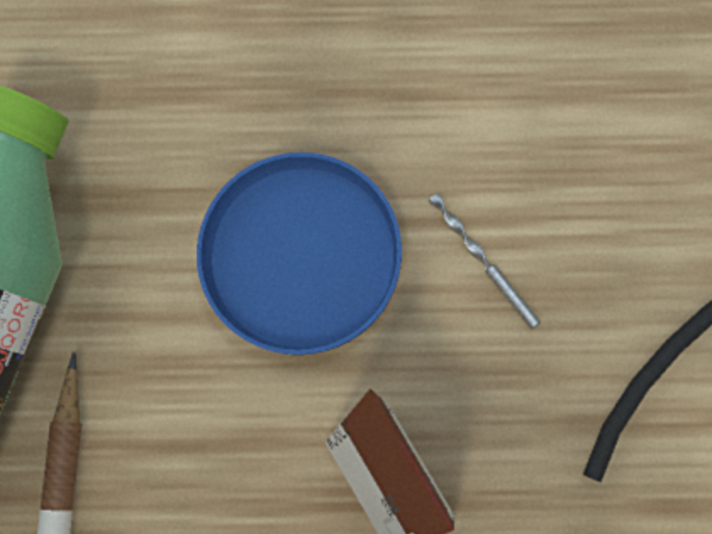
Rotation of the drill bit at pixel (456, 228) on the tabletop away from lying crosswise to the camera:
53 deg
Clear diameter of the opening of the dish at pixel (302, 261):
64 mm
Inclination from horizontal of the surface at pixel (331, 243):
0 deg
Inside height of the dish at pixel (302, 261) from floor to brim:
9 mm
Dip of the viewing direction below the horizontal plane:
79 deg
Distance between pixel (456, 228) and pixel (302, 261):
53 mm
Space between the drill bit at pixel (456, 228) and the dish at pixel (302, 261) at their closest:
13 mm
